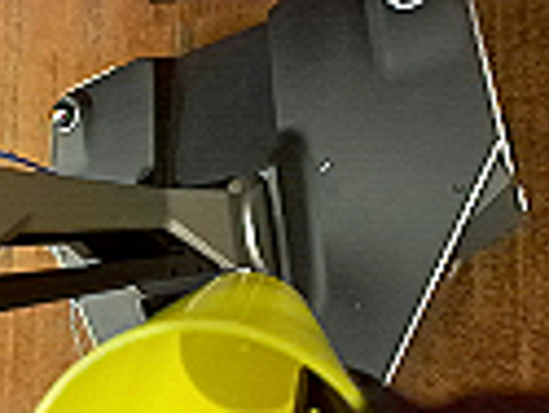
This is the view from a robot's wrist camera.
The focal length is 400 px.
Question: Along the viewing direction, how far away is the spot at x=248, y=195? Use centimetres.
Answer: 38.4 centimetres or so.

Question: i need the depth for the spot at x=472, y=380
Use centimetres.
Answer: Depth: 63.7 centimetres.

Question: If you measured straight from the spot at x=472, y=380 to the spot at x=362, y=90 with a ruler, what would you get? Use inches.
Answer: It's about 19.8 inches.

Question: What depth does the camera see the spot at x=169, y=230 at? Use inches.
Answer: Around 12.4 inches.

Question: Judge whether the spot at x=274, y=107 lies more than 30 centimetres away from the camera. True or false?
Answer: True

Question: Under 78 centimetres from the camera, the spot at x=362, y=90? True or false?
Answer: True

